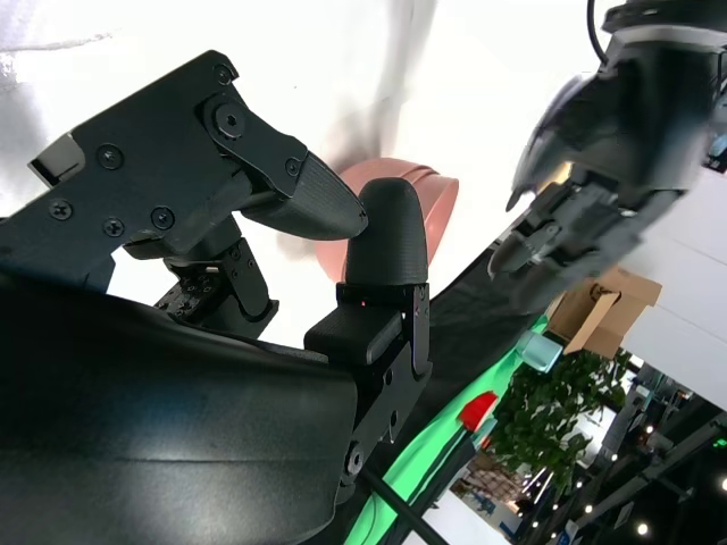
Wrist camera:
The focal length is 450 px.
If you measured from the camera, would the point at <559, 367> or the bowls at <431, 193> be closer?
bowls at <431, 193>
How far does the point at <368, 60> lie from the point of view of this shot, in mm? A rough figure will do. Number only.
309
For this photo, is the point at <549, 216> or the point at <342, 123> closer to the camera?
point at <549, 216>
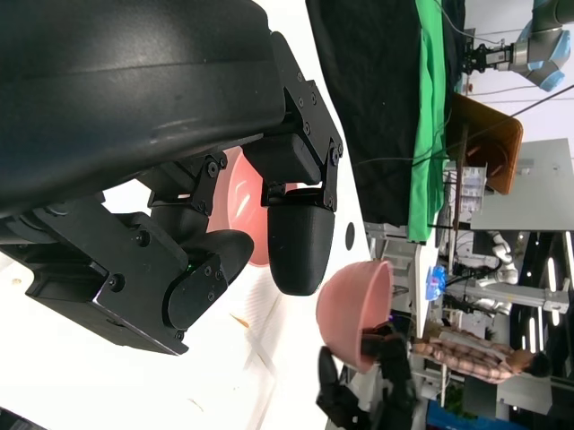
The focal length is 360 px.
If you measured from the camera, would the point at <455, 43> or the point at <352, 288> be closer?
point at <352, 288>
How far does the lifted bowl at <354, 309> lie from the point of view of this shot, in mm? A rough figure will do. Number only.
327
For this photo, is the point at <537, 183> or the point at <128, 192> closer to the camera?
point at <128, 192>
